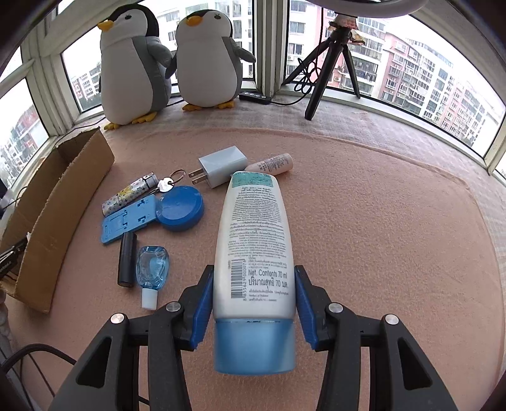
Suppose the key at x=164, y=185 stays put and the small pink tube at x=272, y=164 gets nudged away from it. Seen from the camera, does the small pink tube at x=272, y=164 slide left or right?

right

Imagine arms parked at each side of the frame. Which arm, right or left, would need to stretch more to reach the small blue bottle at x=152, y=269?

right

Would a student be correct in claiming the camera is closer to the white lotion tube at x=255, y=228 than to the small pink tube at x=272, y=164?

yes

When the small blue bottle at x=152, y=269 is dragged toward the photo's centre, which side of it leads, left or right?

right

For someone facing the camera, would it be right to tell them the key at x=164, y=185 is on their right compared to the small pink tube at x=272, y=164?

yes

